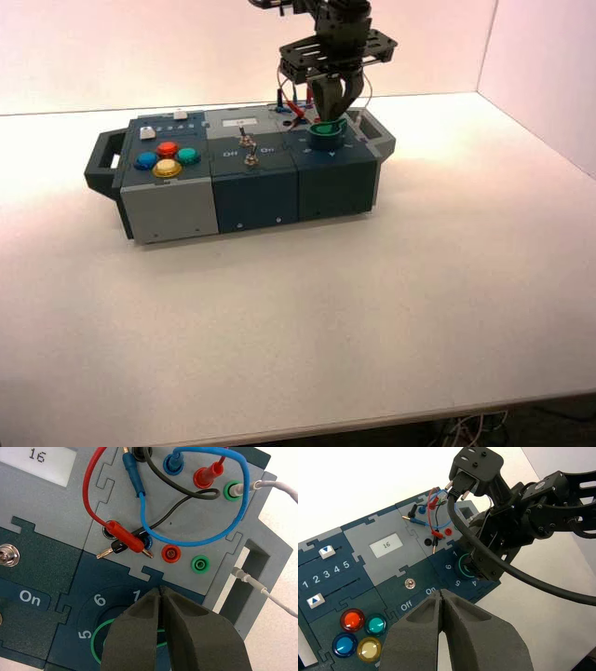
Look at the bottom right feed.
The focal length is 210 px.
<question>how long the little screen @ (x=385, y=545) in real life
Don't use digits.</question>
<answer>five centimetres</answer>
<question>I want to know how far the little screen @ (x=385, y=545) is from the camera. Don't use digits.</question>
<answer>thirty-four centimetres</answer>
